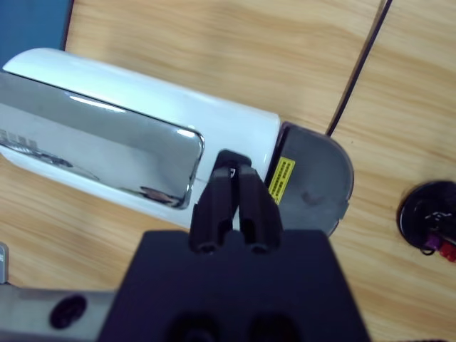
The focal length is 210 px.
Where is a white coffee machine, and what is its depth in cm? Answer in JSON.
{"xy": [179, 136], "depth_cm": 12.6}
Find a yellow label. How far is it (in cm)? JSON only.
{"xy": [281, 180], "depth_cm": 17.5}
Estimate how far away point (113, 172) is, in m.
0.14
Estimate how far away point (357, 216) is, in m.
0.34
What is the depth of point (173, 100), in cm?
13.4
